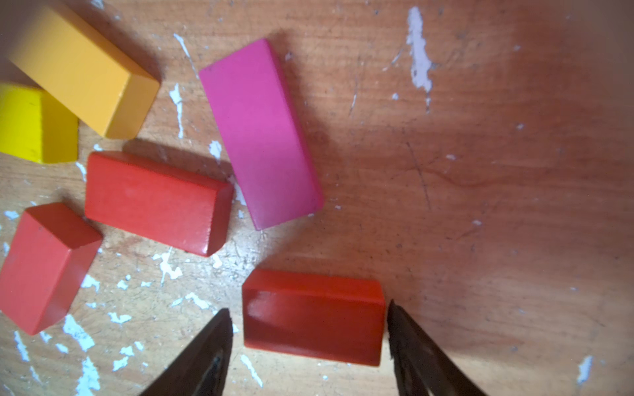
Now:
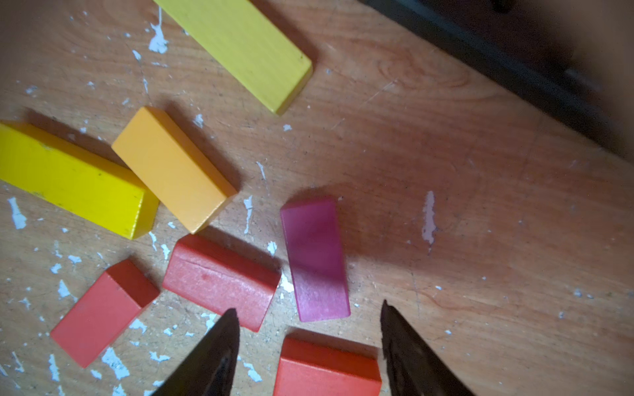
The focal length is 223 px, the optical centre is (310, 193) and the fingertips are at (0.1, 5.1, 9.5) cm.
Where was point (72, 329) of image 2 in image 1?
[8, 292]
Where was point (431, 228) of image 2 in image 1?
[424, 66]
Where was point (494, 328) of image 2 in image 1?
[550, 204]
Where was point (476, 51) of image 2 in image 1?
out of view
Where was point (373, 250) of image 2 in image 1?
[346, 121]
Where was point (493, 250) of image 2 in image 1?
[529, 78]
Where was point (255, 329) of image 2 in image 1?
[205, 254]
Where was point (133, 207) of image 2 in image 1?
[34, 120]
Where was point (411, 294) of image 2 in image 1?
[412, 175]
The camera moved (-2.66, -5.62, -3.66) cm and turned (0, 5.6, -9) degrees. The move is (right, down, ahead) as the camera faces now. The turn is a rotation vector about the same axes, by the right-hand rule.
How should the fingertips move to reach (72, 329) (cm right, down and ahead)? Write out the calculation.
In image 1: (8, 292)
Lens distortion: small
With the camera's turn undone = (8, 292) rotated by (0, -5.6, 9) degrees = (-78, 250)
Parallax in x = -78 - 72 = -150 px
Pixels from centre = -78 - 310 = -388 px
Depth = (focal length * move right - pixels from centre * move ahead) / parallax = (223 * (-2.66) - (-388) * (-3.66)) / (-150) = (-593.18 - 1420.08) / (-150) = -2013.26 / (-150) = 13.4 cm
Right of the camera ≈ -14.4 cm
Down from the camera ≈ 7.7 cm
From the fingertips = (right, down, depth) - fingertips = (-14.4, 7.7, 13.4) - (0.1, 5.1, 9.5) = (-14.5, 2.6, 3.9) cm
Between the fingers? no
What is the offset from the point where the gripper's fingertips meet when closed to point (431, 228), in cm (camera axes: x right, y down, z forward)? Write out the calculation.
In image 1: (424, 66)
Lens distortion: small
With the camera's turn undone = (424, 66) rotated by (0, -5.6, 9) degrees = (415, 89)
Parallax in y = 89 - 228 = -139 px
Pixels from centre = 89 - 193 = -104 px
Depth = (focal length * move down - pixels from centre * move ahead) / parallax = (223 * (-5.62) - (-104) * (-3.66)) / (-139) = (-1253.26 - 380.64) / (-139) = -1633.9 / (-139) = 11.8 cm
Right of the camera = (x - centre x) * depth / focal length = (431 - 310) * 11.8 / 223 = 6.4 cm
Down from the camera = (y - centre y) * depth / focal length = (228 - 193) * 11.8 / 223 = 1.9 cm
From the fingertips = (right, down, depth) - fingertips = (6.4, 1.9, 11.8) - (0.1, 5.1, 9.5) = (6.3, -3.2, 2.3) cm
Between the fingers? no
